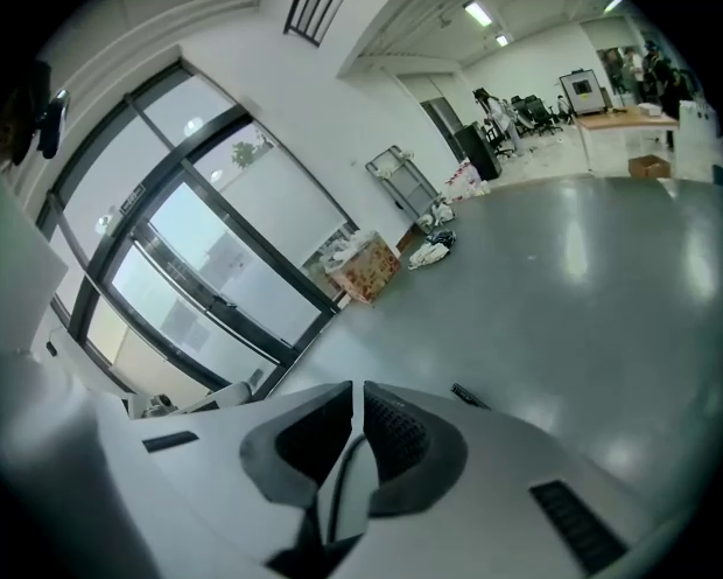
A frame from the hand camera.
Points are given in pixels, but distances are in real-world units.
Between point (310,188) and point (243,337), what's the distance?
About 6.0 feet.
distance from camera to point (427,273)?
About 5.1 feet.
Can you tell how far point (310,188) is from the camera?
About 6.1 feet.
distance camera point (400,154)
About 6.3 feet.
